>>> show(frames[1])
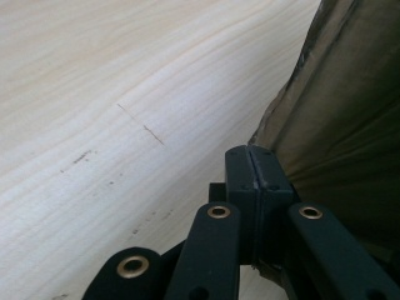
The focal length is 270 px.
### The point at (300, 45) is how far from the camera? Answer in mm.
251

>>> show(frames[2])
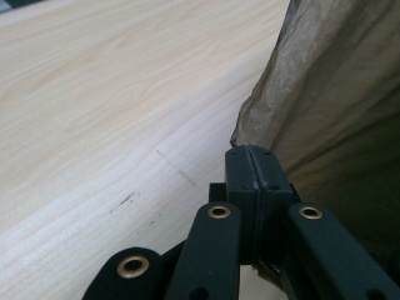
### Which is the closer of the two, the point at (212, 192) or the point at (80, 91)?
point at (212, 192)

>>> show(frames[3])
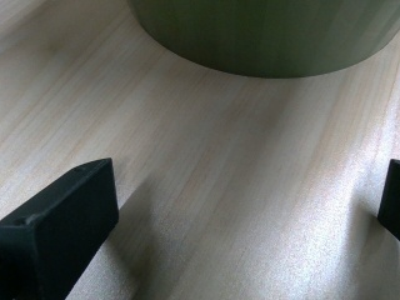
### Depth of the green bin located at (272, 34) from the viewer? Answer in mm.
101

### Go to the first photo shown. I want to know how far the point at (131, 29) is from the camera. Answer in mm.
233

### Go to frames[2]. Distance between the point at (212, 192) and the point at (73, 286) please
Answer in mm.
131

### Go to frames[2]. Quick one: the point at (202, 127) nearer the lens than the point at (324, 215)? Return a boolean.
False

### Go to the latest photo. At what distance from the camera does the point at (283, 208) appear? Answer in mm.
96

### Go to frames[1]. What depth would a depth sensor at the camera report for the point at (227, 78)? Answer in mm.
221

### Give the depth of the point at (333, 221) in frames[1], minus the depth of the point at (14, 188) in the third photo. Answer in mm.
-42

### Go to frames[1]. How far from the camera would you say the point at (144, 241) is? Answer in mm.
157

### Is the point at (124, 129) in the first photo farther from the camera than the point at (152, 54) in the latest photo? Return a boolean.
True

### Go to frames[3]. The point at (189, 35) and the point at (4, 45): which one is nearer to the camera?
point at (189, 35)

